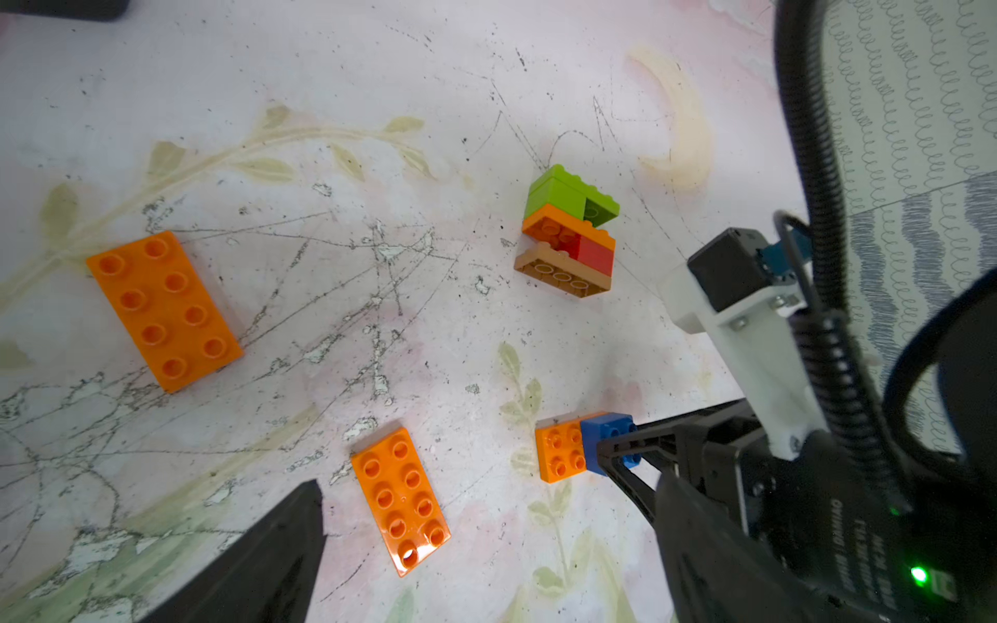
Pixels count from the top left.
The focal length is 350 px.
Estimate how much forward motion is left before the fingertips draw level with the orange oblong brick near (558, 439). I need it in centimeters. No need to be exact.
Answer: roughly 11 centimeters
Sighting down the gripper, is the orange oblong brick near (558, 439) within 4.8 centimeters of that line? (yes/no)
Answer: no
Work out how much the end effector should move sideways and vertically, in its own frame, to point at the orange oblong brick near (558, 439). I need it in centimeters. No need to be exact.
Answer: 5 centimeters to the right, 10 centimeters down
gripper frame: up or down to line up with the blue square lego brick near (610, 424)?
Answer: down
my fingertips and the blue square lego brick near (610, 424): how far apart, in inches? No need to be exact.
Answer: roughly 6 inches
